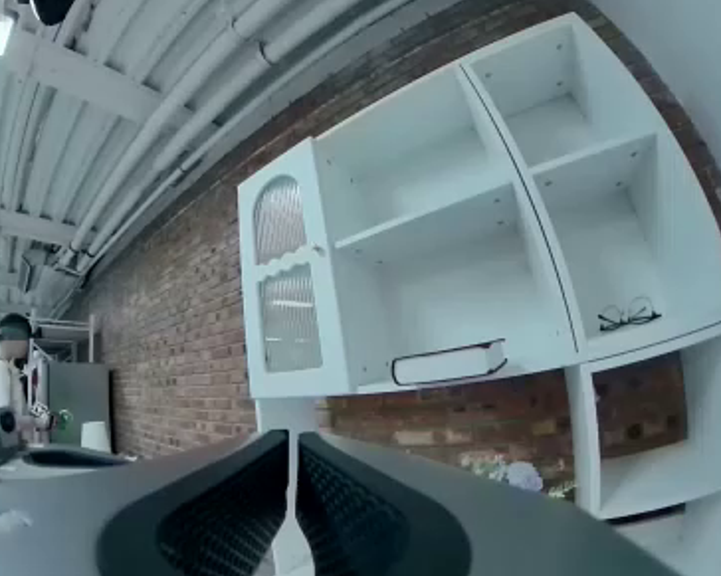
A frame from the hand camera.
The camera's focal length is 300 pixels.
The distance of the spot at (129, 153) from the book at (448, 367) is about 179.7 cm.
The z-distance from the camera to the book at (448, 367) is 44.9 cm.
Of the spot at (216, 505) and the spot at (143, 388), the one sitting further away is the spot at (143, 388).
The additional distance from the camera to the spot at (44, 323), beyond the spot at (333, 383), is 136.6 cm.
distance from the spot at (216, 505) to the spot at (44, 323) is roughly 362.5 cm
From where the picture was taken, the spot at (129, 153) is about 124.3 cm away.
